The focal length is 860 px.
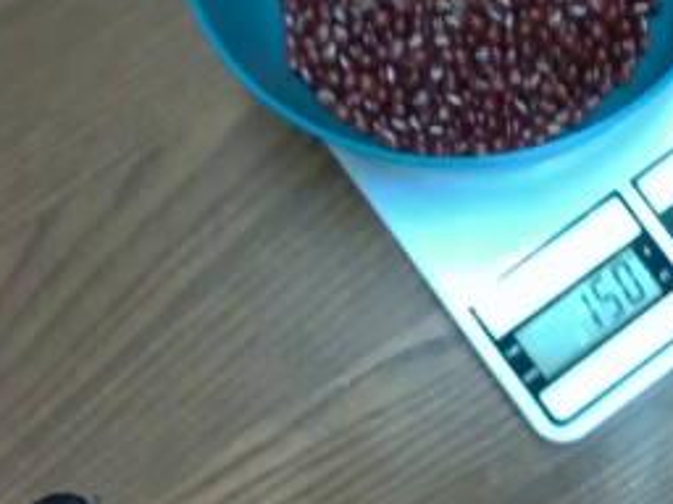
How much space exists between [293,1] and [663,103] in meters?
0.13

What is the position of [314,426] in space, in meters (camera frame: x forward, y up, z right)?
(0.325, -0.064, -0.007)

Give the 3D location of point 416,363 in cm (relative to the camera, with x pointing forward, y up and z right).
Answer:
(32.0, -4.2, 3.1)

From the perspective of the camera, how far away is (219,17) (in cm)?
26.0

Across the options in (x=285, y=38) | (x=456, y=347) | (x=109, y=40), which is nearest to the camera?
(x=285, y=38)

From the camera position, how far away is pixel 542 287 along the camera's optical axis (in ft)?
0.97

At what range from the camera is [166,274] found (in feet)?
1.15

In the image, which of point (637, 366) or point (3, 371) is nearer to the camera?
point (637, 366)

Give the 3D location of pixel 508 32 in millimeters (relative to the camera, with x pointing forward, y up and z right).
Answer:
(276, 72, 57)

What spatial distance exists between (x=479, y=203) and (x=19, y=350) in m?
0.19

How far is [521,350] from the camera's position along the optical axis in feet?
0.96

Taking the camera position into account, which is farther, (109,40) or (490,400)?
(109,40)

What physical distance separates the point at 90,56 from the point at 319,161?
10.8cm

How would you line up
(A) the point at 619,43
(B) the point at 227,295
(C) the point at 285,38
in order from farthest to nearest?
(B) the point at 227,295 > (C) the point at 285,38 > (A) the point at 619,43

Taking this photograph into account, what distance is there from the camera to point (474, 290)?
29.9 centimetres

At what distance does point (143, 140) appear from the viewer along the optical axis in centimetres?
36.5

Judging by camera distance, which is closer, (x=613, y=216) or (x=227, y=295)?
(x=613, y=216)

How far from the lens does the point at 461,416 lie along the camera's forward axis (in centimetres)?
31.2

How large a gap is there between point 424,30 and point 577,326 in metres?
0.11

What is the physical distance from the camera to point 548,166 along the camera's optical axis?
0.30 m

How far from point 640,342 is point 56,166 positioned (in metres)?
0.24

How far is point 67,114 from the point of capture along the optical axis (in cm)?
37.5

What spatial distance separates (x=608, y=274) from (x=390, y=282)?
8.3cm
